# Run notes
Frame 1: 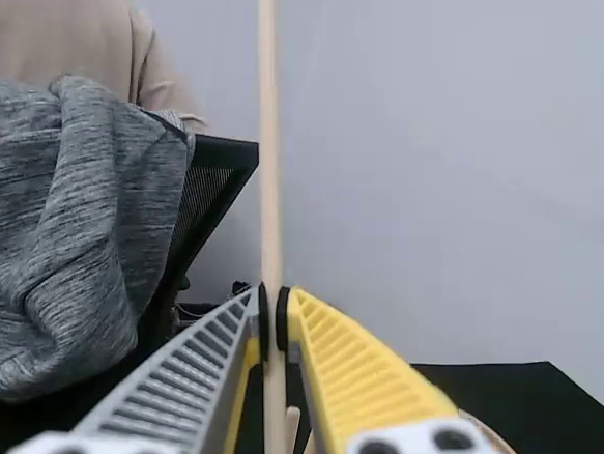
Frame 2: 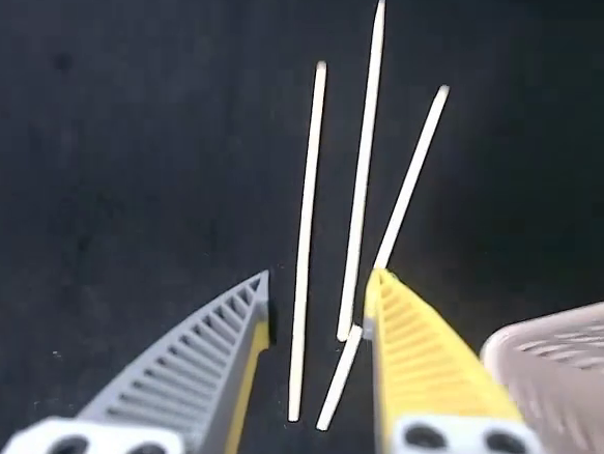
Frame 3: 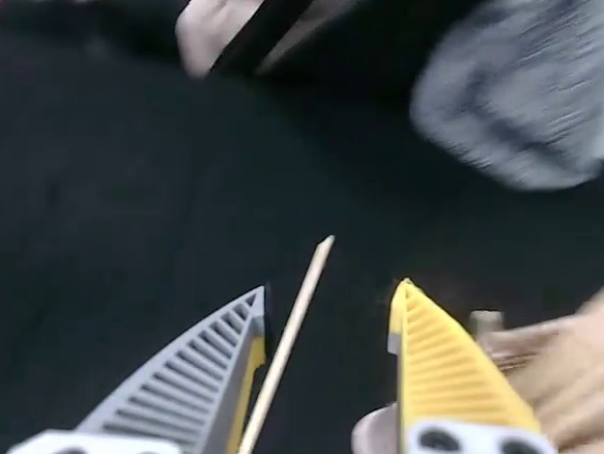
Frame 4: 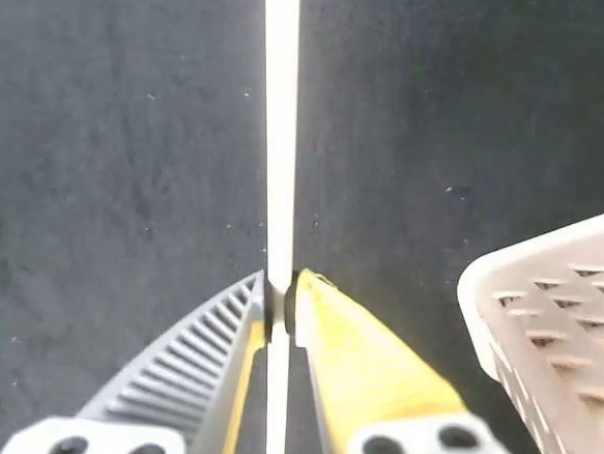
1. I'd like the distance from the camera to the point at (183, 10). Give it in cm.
The camera is 18.0 centimetres from the point at (183, 10).
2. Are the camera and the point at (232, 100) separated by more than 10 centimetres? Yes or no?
Yes.
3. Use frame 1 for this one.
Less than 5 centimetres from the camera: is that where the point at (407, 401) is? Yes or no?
No.
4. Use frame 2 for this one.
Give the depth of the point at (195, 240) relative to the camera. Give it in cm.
Depth: 25.3 centimetres.
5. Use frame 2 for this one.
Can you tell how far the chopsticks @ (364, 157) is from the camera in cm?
Close to 25.4 centimetres.
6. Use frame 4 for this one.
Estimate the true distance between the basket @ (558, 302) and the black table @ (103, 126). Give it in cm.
roughly 19.8 centimetres
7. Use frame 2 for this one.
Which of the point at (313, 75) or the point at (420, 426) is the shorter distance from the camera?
The point at (420, 426) is closer to the camera.
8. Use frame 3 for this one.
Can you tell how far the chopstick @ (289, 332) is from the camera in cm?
About 33.0 centimetres.
